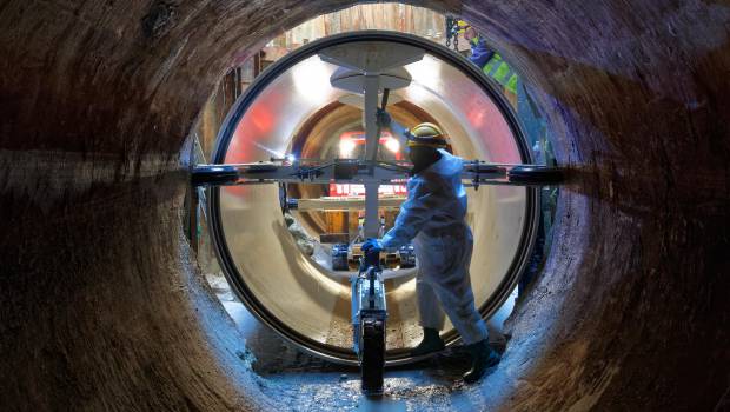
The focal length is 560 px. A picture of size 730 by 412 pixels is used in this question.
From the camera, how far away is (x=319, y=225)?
8.11 m

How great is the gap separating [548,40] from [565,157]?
2.64 feet

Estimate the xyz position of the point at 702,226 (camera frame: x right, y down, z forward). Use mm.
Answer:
(875, 53, 1449)

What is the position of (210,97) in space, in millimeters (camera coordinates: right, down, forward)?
(-786, -553, 2836)

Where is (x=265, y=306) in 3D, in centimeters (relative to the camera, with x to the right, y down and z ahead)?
(-60, 61, 336)

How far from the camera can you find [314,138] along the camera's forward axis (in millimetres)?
8469

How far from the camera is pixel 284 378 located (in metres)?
3.50

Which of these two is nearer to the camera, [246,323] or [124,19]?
[124,19]

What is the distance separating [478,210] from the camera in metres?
4.78

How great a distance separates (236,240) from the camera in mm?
3520

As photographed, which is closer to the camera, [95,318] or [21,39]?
[21,39]

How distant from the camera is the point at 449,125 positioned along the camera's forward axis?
221 inches

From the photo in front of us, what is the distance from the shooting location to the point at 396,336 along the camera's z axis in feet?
13.4

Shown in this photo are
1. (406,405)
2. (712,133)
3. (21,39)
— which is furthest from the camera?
(406,405)

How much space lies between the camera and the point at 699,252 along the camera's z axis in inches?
57.8

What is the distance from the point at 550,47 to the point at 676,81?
2.75 ft

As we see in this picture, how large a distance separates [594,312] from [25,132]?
6.48 feet

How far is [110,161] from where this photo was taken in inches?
69.6

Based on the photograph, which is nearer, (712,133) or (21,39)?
(21,39)

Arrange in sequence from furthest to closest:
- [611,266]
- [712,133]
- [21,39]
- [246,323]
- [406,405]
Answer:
1. [246,323]
2. [406,405]
3. [611,266]
4. [712,133]
5. [21,39]

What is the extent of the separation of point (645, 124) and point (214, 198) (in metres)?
2.39

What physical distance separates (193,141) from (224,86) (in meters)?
2.94

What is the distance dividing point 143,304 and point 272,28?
146 cm
